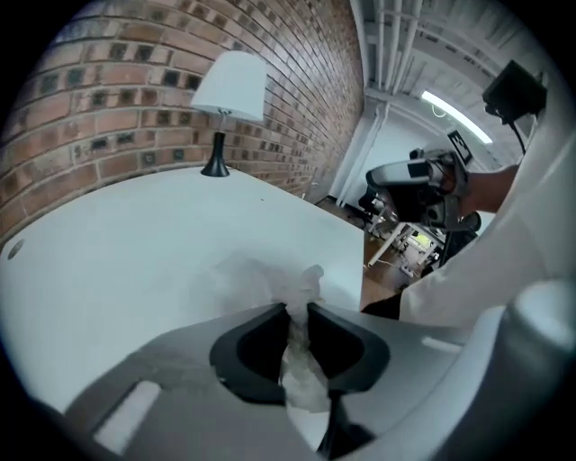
Does the gap between the lens and the point at x=319, y=141 exceed 20 inches?
yep

What's the depth of the point at x=382, y=143 in this frame (inches)? Use a full sentence.
In this image, the depth of the point at x=382, y=143 is roughly 85.9 inches.

Compared with the point at x=193, y=145, is the point at x=180, y=311 closer to the camera?
yep

Tell me how far into the scene the point at x=406, y=279 sits, measured from the camera. In inches, please. Use a full sentence.
Seen from the camera, the point at x=406, y=279 lies at a depth of 62.9 inches.

What's the range from the camera to the point at x=265, y=153 (inches)? Use a full sentence.
The point at x=265, y=153 has a depth from the camera of 27.8 inches.

